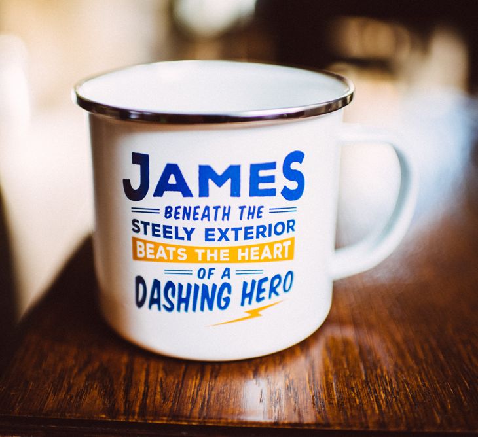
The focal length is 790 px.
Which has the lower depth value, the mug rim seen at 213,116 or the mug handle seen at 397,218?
The mug rim
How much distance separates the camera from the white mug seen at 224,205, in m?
0.242 metres
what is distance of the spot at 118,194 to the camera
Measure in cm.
25.3 centimetres
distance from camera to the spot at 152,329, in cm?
26.2 centimetres
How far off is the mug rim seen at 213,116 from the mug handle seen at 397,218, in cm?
8.4 centimetres
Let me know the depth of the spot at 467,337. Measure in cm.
28.0 centimetres
